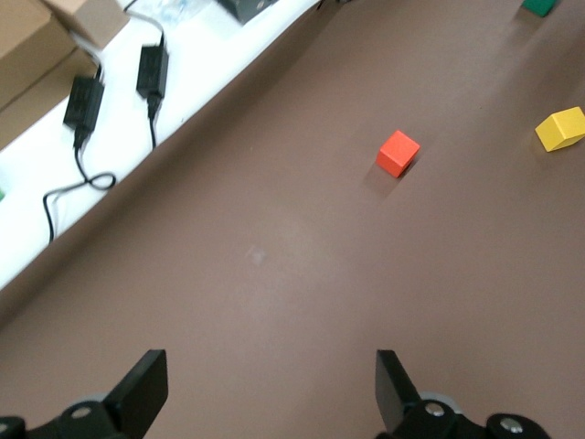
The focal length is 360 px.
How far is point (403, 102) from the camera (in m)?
0.651
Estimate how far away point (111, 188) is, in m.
0.621
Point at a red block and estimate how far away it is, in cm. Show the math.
Location: (397, 153)
Edges: (385, 170), (408, 137)
Span in the image = sqrt((408 - 385)^2 + (170 - 137)^2) = 40 px
True span ≈ 6.5 cm
Depth = focal length * true span / span in the image = 360 * 6.5 / 40 = 58.5 cm
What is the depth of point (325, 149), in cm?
63.4
